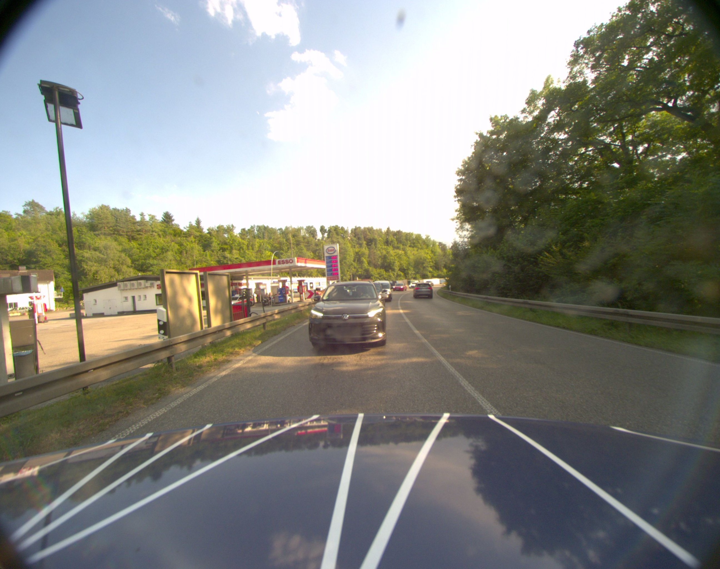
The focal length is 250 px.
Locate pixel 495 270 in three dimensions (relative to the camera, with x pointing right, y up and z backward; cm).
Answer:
(851, 109, -1609)

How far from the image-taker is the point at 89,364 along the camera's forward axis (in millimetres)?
8181

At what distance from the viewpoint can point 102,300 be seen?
3388 cm

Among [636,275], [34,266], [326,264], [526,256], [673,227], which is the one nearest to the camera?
[673,227]

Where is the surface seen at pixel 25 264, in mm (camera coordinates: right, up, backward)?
(-85297, 5707, -64196)

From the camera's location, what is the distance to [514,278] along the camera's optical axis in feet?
49.5

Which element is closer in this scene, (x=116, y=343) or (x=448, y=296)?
(x=116, y=343)

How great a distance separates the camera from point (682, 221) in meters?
6.96

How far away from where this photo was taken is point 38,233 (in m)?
76.4

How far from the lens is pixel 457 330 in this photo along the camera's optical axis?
338 inches

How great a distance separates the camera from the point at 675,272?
5956 mm

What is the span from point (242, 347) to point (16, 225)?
11691cm

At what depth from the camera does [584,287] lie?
10.7 meters

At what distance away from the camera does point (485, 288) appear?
1911 centimetres

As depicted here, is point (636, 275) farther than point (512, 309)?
No

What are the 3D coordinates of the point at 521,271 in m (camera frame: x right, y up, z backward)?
(9.23, 0.89, -14.56)

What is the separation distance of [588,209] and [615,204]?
4.05 feet

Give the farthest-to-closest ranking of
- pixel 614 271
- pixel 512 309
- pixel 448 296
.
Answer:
pixel 448 296
pixel 512 309
pixel 614 271

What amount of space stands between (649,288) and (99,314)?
51403 millimetres

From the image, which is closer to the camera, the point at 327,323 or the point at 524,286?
the point at 327,323

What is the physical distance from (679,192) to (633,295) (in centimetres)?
314

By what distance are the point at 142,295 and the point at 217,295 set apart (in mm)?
33755

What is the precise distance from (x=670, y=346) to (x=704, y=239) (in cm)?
451
